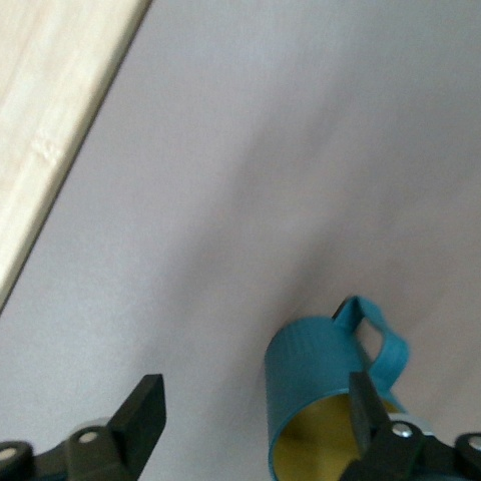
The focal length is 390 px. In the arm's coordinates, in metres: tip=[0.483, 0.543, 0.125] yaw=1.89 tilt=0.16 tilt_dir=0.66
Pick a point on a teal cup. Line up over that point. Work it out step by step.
Teal cup: at (313, 355)
Where the gripper would land: (257, 281)
Error right in the image ≈ 0.034 m
Error up in the image ≈ -0.028 m
Image right, in the arm's axes = (cos(yaw), sin(yaw)) = (cos(1.89), sin(1.89)) = (-0.314, 0.949)
Image up, in the arm's axes = (-sin(yaw), cos(yaw)) = (-0.949, -0.314)
Move = error right * image right + error up * image up = 0.034 * (-0.314, 0.949) + (-0.028) * (-0.949, -0.314) = (0.016, 0.041) m
Target = tip + move = (0.483, 0.543) + (0.016, 0.041) = (0.499, 0.584) m
Length of the move = sqrt(0.016^2 + 0.041^2) = 0.044 m
Lined up to begin with (within 0.02 m)? 0.044 >= 0.02, so no
